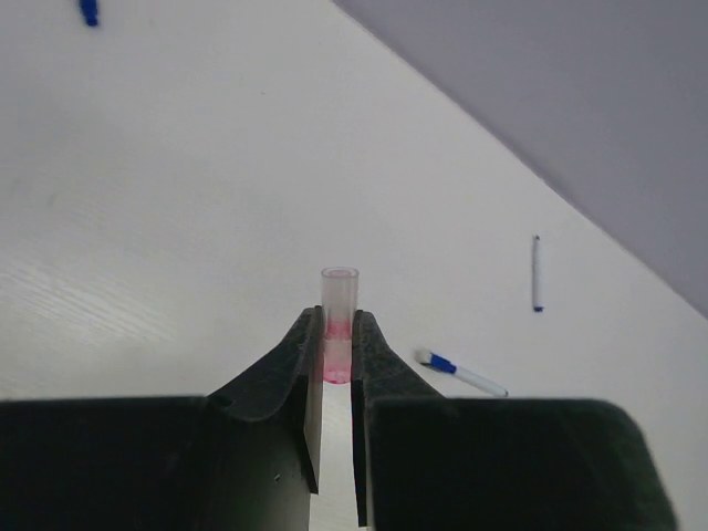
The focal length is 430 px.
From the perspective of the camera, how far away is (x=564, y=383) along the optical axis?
0.477m

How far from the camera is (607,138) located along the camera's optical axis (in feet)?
1.435

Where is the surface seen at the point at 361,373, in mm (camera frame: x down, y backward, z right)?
(21, -89, 1)

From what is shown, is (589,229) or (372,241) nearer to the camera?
(372,241)

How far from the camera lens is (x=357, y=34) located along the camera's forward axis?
1.401ft

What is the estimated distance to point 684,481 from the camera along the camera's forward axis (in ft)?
1.795

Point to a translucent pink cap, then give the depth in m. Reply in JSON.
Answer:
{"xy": [340, 294], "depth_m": 0.139}

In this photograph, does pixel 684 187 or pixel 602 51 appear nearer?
pixel 602 51

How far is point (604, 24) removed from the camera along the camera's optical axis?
343 mm

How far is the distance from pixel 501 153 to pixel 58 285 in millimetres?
444

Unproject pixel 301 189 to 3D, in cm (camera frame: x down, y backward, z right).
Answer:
(-7.0, -36.9, -4.7)

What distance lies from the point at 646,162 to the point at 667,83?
0.097 metres

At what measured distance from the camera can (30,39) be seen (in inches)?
11.56

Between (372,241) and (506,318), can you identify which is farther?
(506,318)

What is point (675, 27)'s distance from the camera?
1.069ft

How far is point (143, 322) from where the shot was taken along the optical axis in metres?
0.295

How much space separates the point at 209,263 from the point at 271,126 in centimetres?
13.0

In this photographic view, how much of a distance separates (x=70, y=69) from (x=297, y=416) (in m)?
0.346
